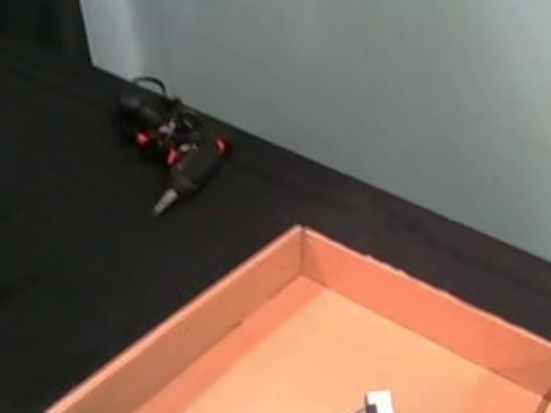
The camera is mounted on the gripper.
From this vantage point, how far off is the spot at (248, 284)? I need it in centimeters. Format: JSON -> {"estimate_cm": 42.3}
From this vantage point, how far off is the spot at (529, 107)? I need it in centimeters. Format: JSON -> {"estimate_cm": 72.9}
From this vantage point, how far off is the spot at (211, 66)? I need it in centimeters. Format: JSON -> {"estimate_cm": 107.1}
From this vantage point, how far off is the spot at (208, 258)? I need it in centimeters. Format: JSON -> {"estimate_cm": 48.9}
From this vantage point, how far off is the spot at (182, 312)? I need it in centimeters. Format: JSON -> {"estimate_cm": 38.3}
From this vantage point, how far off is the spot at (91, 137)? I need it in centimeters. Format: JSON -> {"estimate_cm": 63.4}
